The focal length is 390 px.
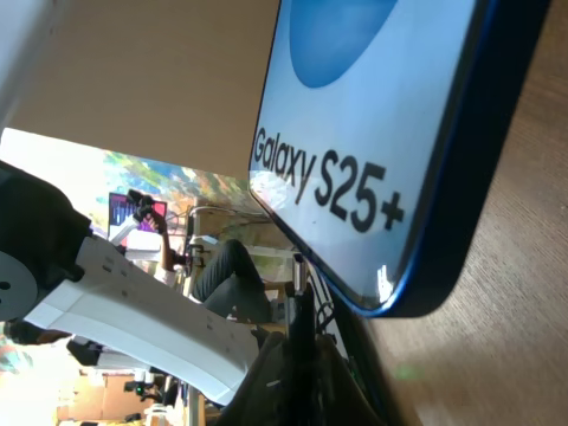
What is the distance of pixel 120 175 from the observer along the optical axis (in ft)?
8.953

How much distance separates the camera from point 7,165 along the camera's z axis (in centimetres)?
28.0

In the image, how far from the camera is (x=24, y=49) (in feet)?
0.660

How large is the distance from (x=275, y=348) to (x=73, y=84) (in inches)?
30.80

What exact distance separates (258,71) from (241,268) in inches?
51.24

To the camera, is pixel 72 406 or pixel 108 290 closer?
pixel 108 290

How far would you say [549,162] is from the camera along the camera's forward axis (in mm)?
271

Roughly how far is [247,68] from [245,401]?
2.506ft

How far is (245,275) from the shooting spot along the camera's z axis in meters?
1.920

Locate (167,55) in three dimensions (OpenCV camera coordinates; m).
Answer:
(-0.215, -0.293, 0.724)

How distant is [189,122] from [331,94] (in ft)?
2.531

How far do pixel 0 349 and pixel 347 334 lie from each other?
4.001 m

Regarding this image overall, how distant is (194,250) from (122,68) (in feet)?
5.912

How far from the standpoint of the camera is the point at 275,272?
2785mm

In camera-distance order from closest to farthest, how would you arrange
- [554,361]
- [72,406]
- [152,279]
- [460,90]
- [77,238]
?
[460,90] → [554,361] → [77,238] → [152,279] → [72,406]

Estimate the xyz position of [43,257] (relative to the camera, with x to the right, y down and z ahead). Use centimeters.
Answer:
(-15.6, 2.9, 25.8)

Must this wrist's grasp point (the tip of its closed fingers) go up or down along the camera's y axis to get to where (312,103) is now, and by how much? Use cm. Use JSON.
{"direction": "up", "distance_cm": 5.5}

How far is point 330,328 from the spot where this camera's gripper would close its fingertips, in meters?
0.434

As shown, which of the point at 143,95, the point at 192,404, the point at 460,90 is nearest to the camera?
the point at 460,90

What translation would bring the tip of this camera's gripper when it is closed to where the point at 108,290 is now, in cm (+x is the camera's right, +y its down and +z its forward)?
(-13.4, 2.2, 19.5)

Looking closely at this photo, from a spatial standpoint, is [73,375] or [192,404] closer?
[192,404]

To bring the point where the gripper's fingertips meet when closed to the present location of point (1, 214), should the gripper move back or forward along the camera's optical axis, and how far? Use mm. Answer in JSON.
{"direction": "forward", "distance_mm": 159}

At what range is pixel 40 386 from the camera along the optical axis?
11.670 ft

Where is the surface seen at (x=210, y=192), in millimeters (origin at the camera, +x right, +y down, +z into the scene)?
(-535, -151, 2850)

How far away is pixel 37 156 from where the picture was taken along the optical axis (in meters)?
2.614

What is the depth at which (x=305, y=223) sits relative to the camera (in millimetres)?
66

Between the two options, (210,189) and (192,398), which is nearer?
(192,398)
